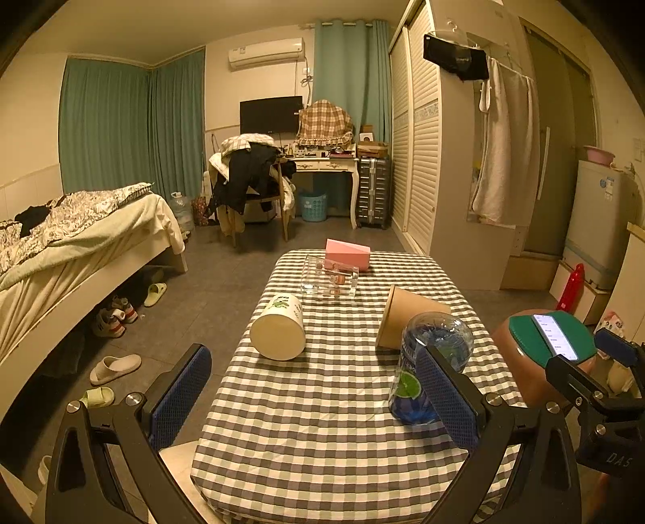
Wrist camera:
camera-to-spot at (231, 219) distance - 1991 mm.
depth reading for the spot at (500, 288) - 1380 mm.
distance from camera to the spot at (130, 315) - 1110 mm.
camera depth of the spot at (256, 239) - 2235 mm.
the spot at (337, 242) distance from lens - 528 mm.
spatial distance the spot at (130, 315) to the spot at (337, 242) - 1266 mm.
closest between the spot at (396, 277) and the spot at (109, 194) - The spot at (396, 277).
